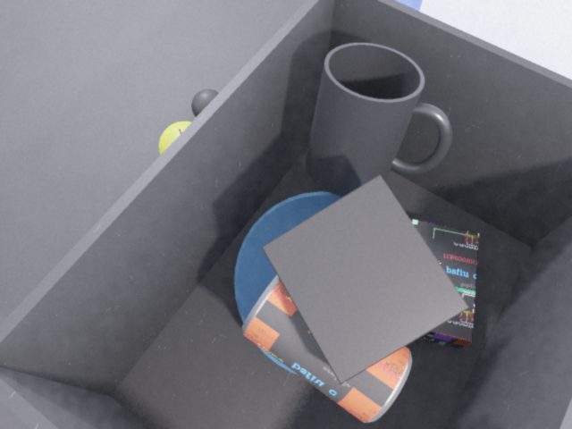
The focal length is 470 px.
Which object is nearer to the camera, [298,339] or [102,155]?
[298,339]

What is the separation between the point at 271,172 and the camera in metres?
0.525

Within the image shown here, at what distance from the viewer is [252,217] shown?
54.8 cm

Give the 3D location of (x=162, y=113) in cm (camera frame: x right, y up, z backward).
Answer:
(-16.2, 13.3, -61.8)

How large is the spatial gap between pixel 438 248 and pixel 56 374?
0.367m

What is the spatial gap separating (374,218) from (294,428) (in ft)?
0.817

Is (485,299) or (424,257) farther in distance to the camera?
(485,299)

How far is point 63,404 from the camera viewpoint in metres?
0.309

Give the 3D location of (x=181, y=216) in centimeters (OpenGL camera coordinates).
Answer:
(-8.6, -0.2, -38.9)

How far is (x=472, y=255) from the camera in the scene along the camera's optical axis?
488 millimetres

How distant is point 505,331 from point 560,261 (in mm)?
84

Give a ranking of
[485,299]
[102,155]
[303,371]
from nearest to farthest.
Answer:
[303,371] → [485,299] → [102,155]

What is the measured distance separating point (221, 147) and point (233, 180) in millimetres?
65

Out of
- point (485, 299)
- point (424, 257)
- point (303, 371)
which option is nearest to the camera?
point (424, 257)

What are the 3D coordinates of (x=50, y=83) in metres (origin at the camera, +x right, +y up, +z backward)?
(-0.320, 0.178, -0.639)

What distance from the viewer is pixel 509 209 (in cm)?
50.3

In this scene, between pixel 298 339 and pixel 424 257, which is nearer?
pixel 424 257

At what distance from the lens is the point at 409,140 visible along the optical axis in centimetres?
51.2

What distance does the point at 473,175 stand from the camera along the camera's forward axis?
1.627 ft

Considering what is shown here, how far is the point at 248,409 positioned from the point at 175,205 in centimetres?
22.2

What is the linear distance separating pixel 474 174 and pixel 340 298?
26.5 centimetres

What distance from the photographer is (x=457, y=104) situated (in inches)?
17.05

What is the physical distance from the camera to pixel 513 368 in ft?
1.208
